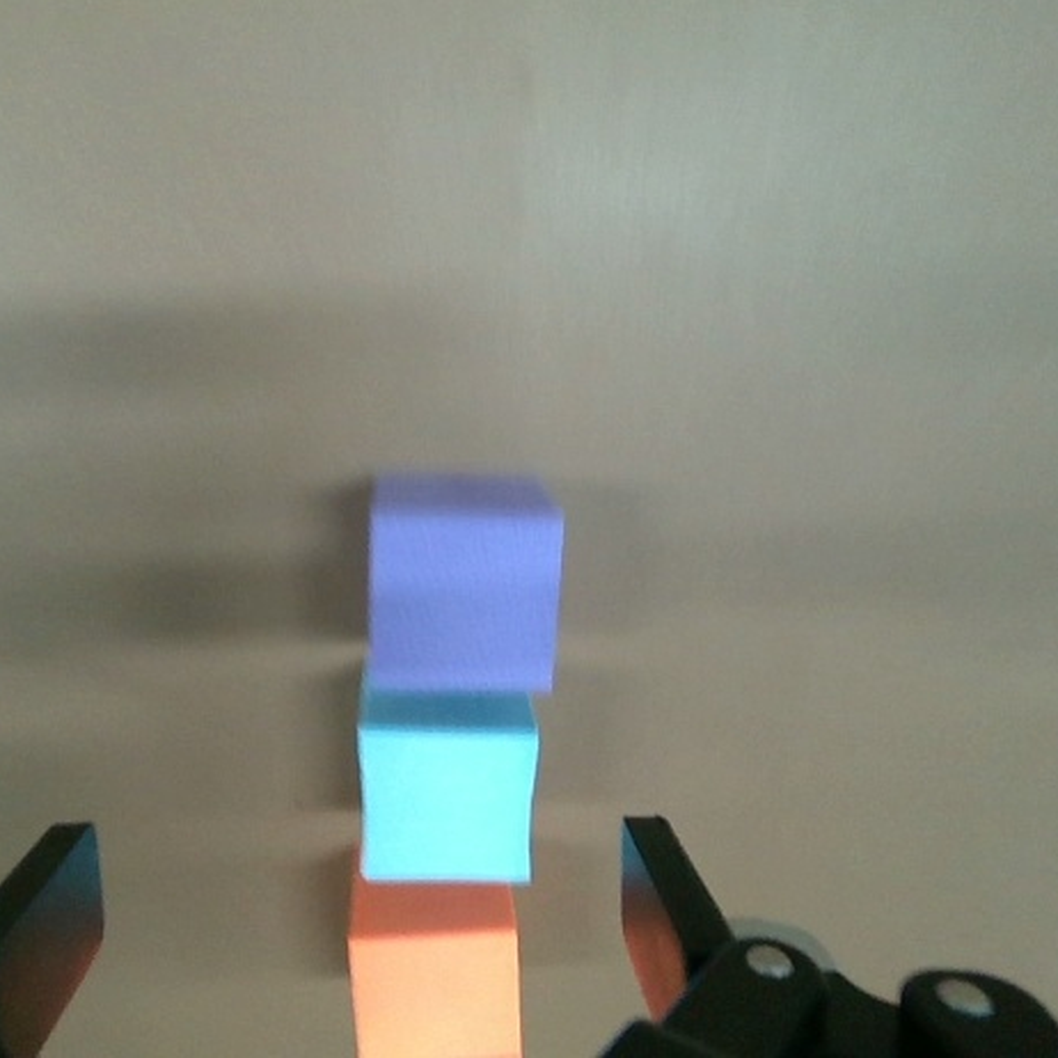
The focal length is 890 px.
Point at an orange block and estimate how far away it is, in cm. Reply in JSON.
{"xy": [438, 981], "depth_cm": 32.9}
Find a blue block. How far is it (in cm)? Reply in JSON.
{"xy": [452, 784], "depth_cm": 30.7}
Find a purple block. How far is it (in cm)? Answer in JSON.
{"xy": [466, 582], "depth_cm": 28.1}
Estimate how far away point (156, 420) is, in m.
0.325
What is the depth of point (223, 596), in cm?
34.6
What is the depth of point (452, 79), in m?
0.293
